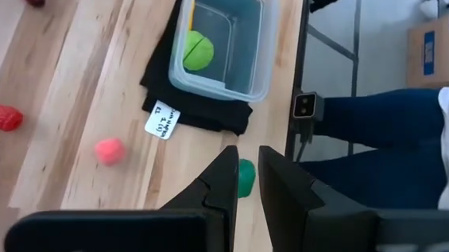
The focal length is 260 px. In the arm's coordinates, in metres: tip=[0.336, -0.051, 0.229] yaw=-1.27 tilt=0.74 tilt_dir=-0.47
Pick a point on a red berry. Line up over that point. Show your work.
Red berry: pixel (5, 116)
Going straight down, the gripper lands at: (129, 156)
Error right in the picture ≈ -0.118 m
Error up in the picture ≈ 0.038 m
Picture right, in the arm's axes = (cos(yaw), sin(yaw)) = (cos(-1.27), sin(-1.27)) = (0.296, -0.955)
Picture up, in the arm's axes = (-sin(yaw), cos(yaw)) = (0.955, 0.296)
Move = error right · picture right + error up · picture up = -0.118 · (0.296, -0.955) + 0.038 · (0.955, 0.296) = (0.001, 0.124) m
New position = tip + move = (0.336, -0.051) + (0.001, 0.124) = (0.337, 0.073) m
Length of the move = √(0.001² + 0.124²) = 0.124 m
Lined up to begin with (within 0.02 m)? 0.124 ≥ 0.02, so no
